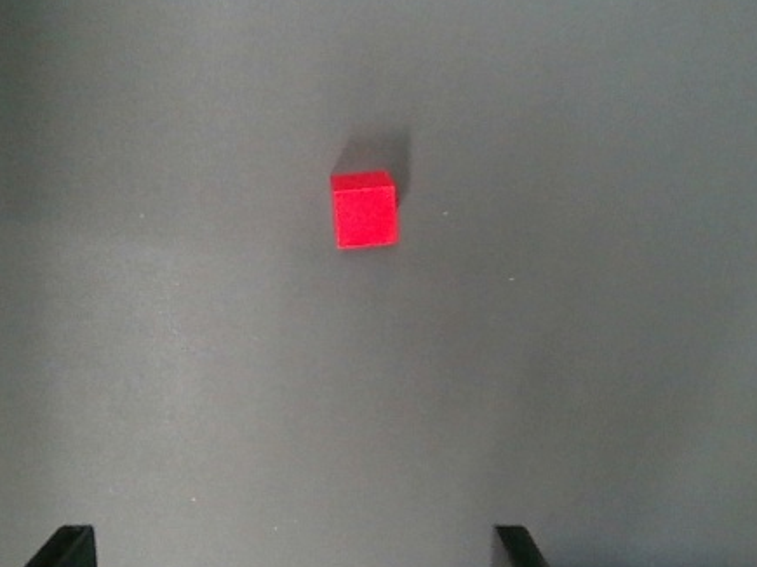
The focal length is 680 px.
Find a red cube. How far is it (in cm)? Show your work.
Position in the image: (364, 197)
Edge pixels: (333, 212), (395, 206)
Apparent span = sqrt((395 - 333)^2 + (212 - 206)^2) = 62 px
True span ≈ 3.6 cm
Depth = focal length * true span / apparent span = 680 * 3.6 / 62 = 39.5 cm
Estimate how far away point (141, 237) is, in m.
0.432
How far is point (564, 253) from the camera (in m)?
0.451
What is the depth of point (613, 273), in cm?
45.8
